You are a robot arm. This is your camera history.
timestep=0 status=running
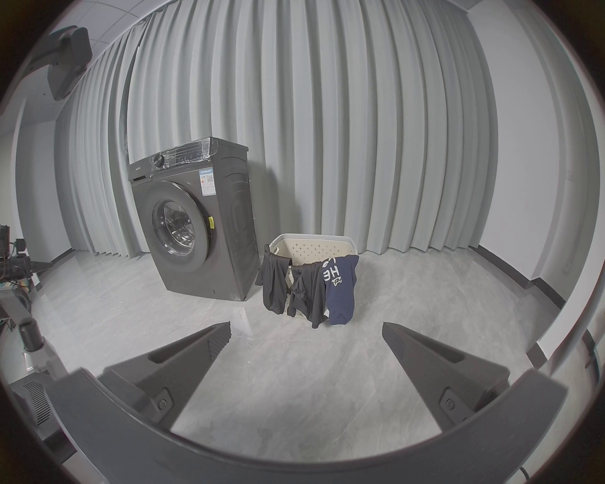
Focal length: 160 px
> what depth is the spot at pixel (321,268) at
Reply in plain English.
Maybe 23.6 inches.
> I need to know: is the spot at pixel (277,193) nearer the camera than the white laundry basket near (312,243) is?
no
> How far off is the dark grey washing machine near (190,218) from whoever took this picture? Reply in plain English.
It's about 24.8 inches away.
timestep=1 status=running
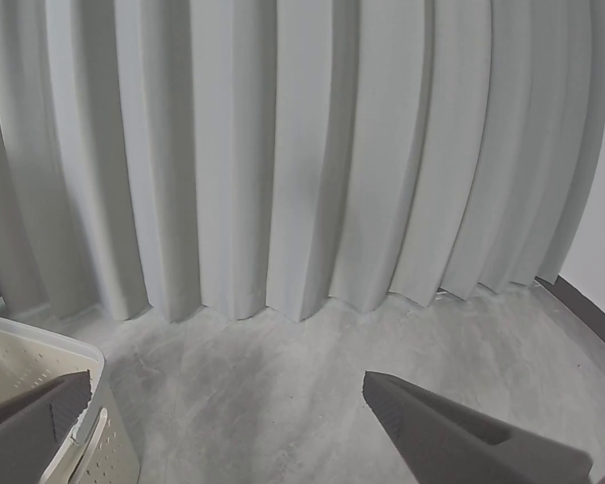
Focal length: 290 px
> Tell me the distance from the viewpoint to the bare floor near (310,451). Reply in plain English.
I'd say 22.9 inches.
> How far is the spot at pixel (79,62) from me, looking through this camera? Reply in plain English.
18.0 inches or so.
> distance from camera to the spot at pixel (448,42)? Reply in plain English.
Roughly 27.4 inches.
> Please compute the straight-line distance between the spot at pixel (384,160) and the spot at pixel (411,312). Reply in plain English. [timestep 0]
My estimate is 39.5 inches.
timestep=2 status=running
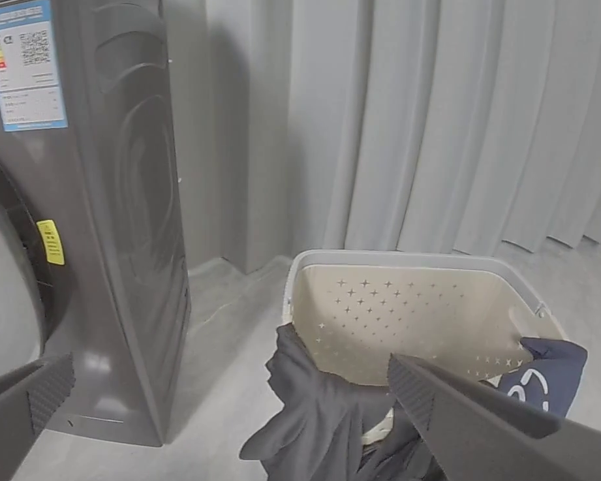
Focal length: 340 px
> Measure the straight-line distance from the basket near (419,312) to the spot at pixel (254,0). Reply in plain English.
About 27.3 inches.
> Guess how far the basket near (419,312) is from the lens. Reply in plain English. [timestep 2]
The depth is 24.1 inches.
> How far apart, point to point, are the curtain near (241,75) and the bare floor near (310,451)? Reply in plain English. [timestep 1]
33.0 inches or so.
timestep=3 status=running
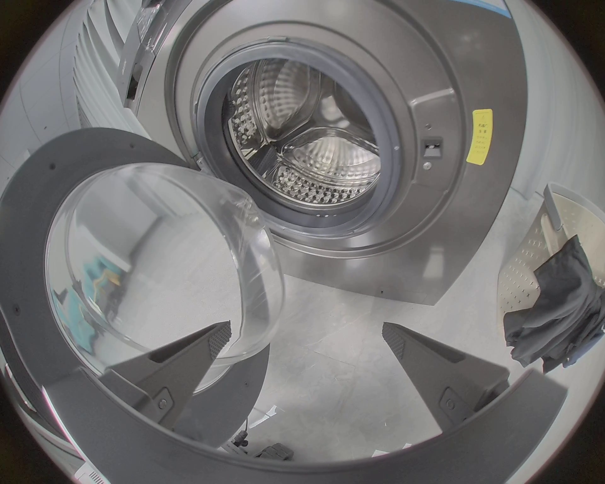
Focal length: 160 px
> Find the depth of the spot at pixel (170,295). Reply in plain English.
Depth: 37.6 inches.
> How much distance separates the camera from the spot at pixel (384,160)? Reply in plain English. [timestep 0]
Somewhere near 40.8 inches.
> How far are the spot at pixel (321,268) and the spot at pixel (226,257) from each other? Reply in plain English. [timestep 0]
Roughly 17.8 inches in a straight line.
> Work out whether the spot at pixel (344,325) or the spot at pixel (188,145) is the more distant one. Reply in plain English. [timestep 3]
The more distant is the spot at pixel (344,325).
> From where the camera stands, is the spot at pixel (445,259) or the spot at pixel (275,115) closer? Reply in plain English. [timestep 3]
The spot at pixel (445,259) is in front.
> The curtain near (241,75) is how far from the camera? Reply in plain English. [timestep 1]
23.3 inches, roughly.
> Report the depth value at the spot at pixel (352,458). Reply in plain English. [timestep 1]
It's roughly 22.8 inches from the lens.
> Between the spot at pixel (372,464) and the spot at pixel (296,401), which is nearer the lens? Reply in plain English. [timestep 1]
The spot at pixel (372,464) is the nearer one.
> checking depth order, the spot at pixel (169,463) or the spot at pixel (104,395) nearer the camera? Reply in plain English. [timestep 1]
It's the spot at pixel (104,395).
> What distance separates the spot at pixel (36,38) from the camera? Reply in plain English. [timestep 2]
It's roughly 7.2 inches from the lens.
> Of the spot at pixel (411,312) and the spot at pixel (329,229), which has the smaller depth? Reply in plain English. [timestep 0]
The spot at pixel (411,312) is nearer.
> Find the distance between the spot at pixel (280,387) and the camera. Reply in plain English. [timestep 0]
The spot at pixel (280,387) sits about 18.2 inches away.
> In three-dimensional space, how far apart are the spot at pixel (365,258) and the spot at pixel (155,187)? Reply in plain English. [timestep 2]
approx 13.7 inches
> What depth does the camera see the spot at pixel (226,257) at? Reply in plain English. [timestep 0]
The spot at pixel (226,257) sits about 29.0 inches away.
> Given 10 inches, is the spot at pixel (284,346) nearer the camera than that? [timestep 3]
no
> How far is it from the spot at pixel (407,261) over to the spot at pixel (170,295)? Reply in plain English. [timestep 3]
About 54.2 inches, straight-line.
